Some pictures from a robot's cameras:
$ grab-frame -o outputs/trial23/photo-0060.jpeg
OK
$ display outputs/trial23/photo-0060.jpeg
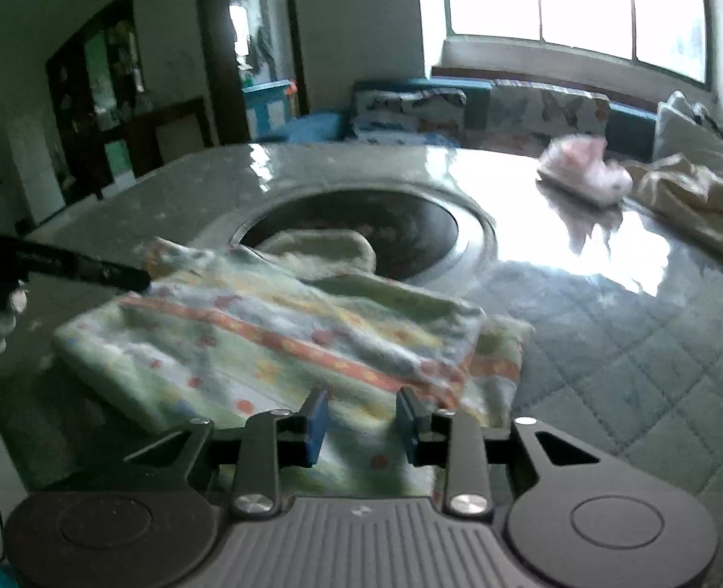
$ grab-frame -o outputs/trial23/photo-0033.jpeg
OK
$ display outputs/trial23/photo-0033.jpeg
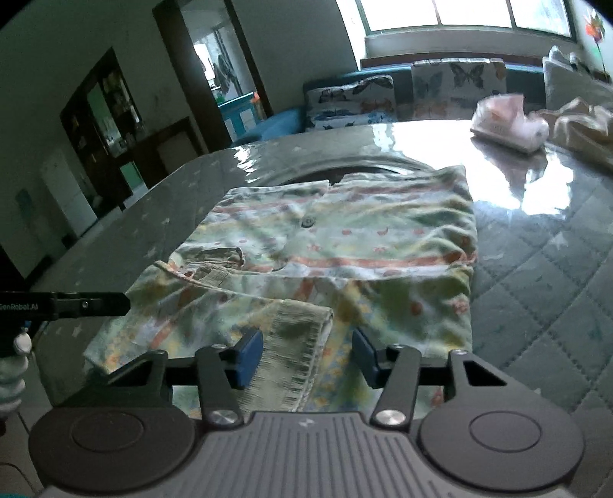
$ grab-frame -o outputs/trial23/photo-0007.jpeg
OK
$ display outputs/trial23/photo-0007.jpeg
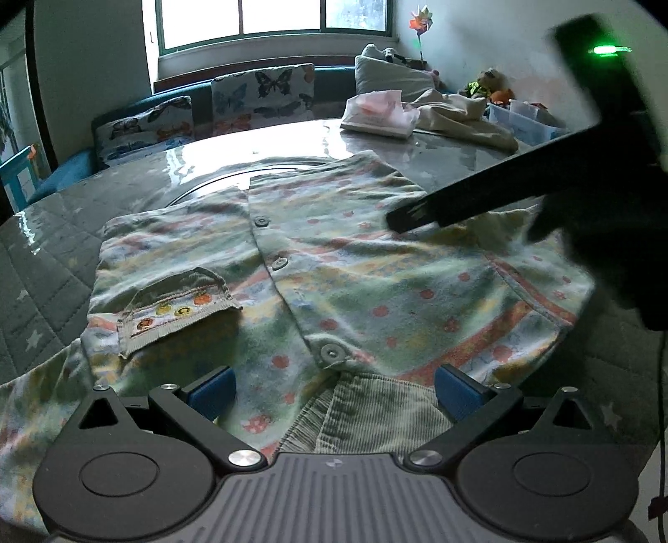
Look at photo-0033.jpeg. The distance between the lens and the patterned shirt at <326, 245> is 25.7 centimeters.
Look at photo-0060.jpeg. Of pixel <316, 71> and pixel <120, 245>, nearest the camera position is pixel <120, 245>.
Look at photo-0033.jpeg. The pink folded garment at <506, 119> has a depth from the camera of 30.0 centimeters.
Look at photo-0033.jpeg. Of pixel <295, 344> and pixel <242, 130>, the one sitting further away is pixel <242, 130>.
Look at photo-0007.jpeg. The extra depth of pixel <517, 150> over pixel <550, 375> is 32.6 centimeters.
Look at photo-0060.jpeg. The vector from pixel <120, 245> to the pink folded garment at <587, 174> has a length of 59.7 centimeters.
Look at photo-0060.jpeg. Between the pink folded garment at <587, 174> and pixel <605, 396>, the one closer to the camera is pixel <605, 396>.
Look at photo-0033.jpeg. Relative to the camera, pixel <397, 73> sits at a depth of 141.4 centimeters.
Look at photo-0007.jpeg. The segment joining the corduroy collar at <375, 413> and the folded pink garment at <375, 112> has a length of 48.6 centimeters.
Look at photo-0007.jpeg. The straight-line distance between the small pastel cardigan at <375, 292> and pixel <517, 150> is 51.2 centimeters.
